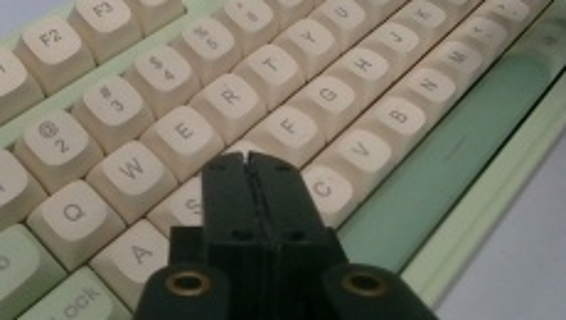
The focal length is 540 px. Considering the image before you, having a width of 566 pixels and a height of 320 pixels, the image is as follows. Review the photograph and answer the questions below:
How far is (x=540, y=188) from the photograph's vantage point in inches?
7.98

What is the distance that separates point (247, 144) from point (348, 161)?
28mm

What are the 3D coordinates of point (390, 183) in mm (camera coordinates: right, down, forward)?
(29, 7, 156)

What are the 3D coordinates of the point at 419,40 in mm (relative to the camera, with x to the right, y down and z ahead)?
(45, -40, 191)

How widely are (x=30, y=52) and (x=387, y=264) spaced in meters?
0.112

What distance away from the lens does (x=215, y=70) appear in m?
0.162

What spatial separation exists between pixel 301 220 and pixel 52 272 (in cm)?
6.8

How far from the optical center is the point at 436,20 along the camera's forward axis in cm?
19.7

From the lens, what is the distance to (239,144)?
0.151 m

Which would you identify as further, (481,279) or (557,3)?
(557,3)

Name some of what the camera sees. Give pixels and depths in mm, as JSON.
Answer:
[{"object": "keyboard", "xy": [183, 104], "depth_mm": 155}]

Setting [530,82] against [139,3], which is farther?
[530,82]

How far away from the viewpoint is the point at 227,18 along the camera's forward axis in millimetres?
170

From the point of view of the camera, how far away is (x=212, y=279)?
70 mm

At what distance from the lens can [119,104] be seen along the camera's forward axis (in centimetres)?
14.2

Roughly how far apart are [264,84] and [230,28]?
0.95 inches

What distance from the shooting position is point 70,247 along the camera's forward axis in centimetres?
12.0

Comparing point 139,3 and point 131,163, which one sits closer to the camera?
point 131,163
